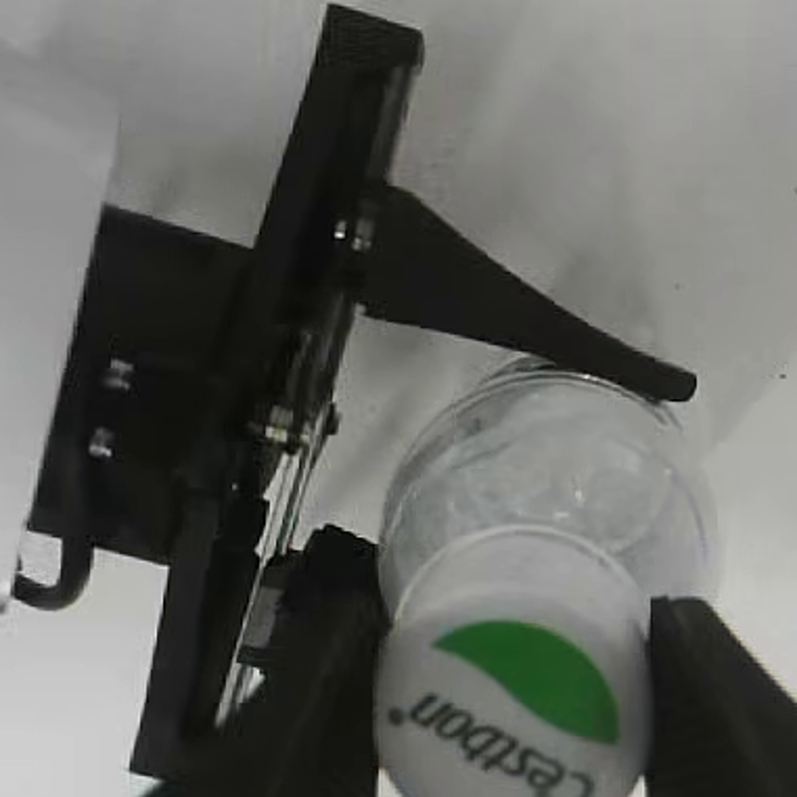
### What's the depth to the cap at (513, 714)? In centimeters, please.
10.9

